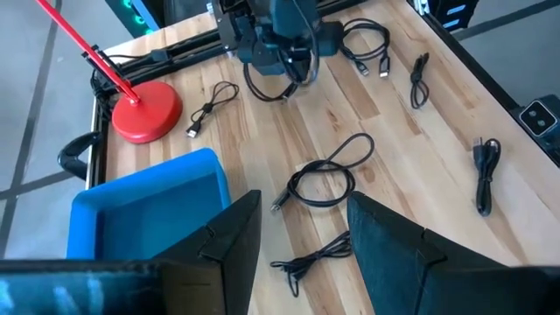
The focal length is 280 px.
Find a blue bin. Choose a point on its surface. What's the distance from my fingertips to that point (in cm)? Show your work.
Where the fingertips would meet: pixel (308, 210), depth: about 11.0 cm
Blue bin: pixel (136, 213), depth: about 51.1 cm
Forward = object depth - fingertip depth = 51.1 - 11.0 = 40.1 cm
Right of the fingertips: about -27.3 cm
Down from the fingertips: about 7.8 cm
Distance = sqrt(forward^2 + right^2 + down^2) = sqrt(40.1^2 + (-27.3)^2 + 7.8^2) = 49.1 cm
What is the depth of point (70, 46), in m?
2.669
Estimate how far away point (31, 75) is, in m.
2.534
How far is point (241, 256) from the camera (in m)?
0.071
